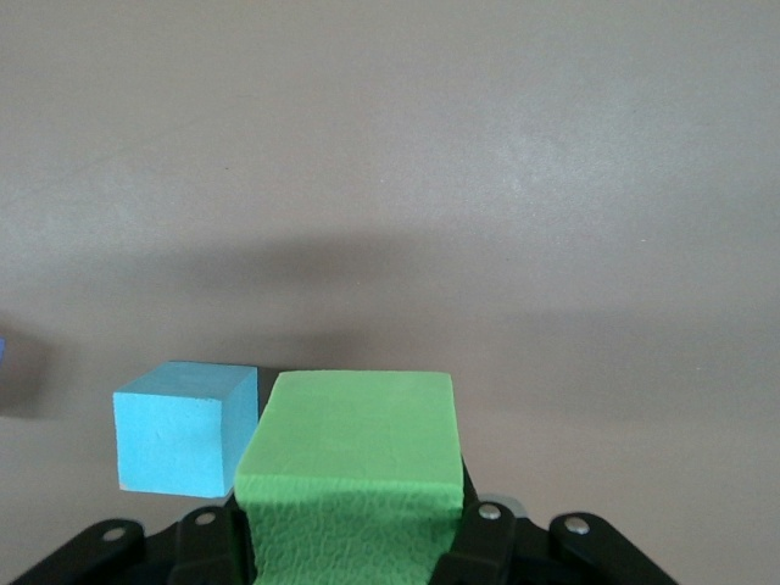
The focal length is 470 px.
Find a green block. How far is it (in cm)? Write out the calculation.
Position in the image: (350, 472)
Edges: (235, 478), (462, 478)
Span in pixels = 462 - 235 = 227 px
Real span ~ 5.6 cm
Distance = focal length * real span / span in pixels = 470 * 5.6 / 227 = 11.6 cm
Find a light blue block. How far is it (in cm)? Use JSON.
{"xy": [185, 419], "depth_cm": 25.5}
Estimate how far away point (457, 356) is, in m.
0.297
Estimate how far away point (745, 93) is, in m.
0.261
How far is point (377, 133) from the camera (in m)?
0.279
